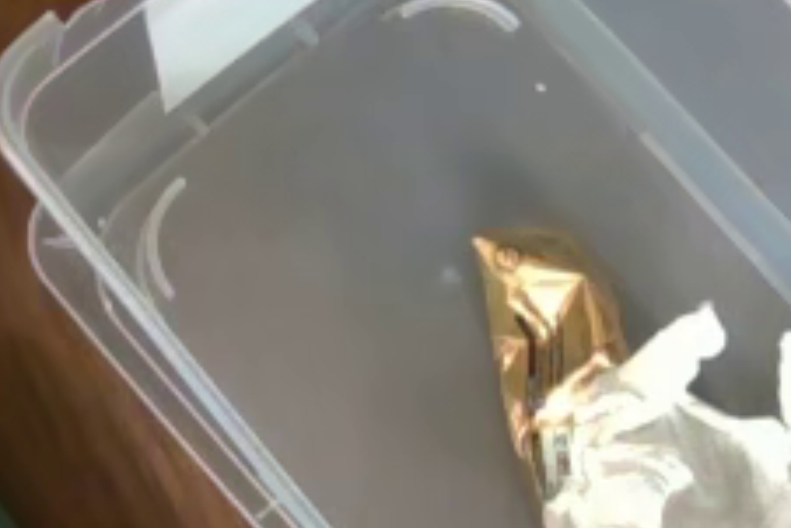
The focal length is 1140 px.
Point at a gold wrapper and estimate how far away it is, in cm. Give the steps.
Location: (551, 305)
Opposite edges: (497, 371), (624, 347)
Apparent span = √((624 − 497)² + (371 − 347)²) = 129 px
Actual span ≈ 3.9 cm
Distance from the camera = focal length × actual span / apparent span = 1140 × 3.9 / 129 = 34.5 cm
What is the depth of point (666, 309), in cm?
36.6
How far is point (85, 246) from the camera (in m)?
0.26
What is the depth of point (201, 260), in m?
0.36
